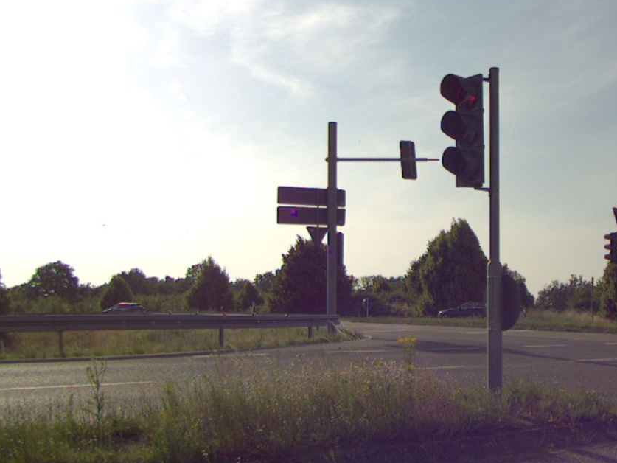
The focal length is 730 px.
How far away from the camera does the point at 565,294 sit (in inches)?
2692

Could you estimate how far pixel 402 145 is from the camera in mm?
27451

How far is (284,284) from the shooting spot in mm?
65580

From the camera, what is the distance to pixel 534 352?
1539 cm

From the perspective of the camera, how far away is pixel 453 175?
7697mm

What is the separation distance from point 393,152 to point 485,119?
19234mm

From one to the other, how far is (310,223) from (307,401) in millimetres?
19830

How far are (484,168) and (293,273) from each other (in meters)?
58.1

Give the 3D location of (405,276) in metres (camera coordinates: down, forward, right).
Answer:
(4.24, 69.93, 9.49)

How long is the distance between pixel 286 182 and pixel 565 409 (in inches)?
770

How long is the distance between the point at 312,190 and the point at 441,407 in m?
19.8

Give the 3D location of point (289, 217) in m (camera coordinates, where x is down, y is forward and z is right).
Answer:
(-0.48, 26.16, -0.64)

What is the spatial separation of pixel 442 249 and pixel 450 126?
49.0 m

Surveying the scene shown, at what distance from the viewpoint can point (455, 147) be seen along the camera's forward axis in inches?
300

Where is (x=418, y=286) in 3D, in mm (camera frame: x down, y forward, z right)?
(4942, 67303, 10400)

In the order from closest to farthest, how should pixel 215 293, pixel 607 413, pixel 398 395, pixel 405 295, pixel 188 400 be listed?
pixel 188 400 < pixel 398 395 < pixel 607 413 < pixel 405 295 < pixel 215 293

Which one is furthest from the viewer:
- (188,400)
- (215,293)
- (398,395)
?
(215,293)

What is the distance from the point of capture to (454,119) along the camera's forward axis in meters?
7.82

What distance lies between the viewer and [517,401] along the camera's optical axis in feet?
24.9

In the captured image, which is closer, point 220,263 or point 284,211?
point 284,211

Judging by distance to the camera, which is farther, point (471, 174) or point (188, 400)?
point (471, 174)

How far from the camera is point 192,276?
78020 mm

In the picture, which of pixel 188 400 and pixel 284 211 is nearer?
pixel 188 400
